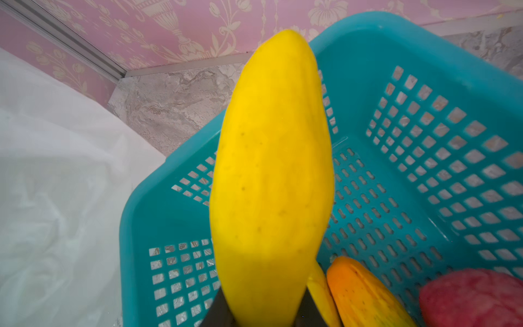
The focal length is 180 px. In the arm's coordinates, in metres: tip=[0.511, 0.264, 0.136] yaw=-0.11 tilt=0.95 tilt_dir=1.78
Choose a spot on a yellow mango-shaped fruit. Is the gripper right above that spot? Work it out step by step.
Yellow mango-shaped fruit: at (327, 301)
Going straight down, the gripper lands at: (260, 264)
Offset right in the picture: about 0.022 m
Offset up in the picture: about -0.029 m
Picture right, in the arm's axes = (cos(yaw), sin(yaw)) = (cos(-0.11), sin(-0.11)) = (0.994, -0.110)
Picture up, in the arm's axes = (-sin(yaw), cos(yaw)) = (0.110, 0.994)
Move = offset right * picture right + offset up * picture up = 0.022 * (0.994, -0.110) + (-0.029) * (0.110, 0.994) = (0.019, -0.031) m
New position = tip + move = (0.511, 0.264) + (0.019, -0.031) = (0.530, 0.233) m
Length of the move = sqrt(0.019^2 + (-0.031)^2) = 0.036 m
Lined up (within 0.02 m)? 0.036 >= 0.02, so no
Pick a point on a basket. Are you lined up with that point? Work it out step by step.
Basket: at (423, 110)
Going straight down, the gripper lands at: (260, 264)
Offset right in the picture: about 0.103 m
Offset up in the picture: about 0.084 m
Picture right, in the arm's axes = (cos(yaw), sin(yaw)) = (cos(-0.11), sin(-0.11)) = (0.994, -0.110)
Picture up, in the arm's axes = (-sin(yaw), cos(yaw)) = (0.110, 0.994)
Move = offset right * picture right + offset up * picture up = 0.103 * (0.994, -0.110) + 0.084 * (0.110, 0.994) = (0.112, 0.072) m
New position = tip + move = (0.511, 0.264) + (0.112, 0.072) = (0.623, 0.336) m
Length of the move = sqrt(0.112^2 + 0.072^2) = 0.133 m
Lined up (within 0.02 m)? 0.133 >= 0.02, so no
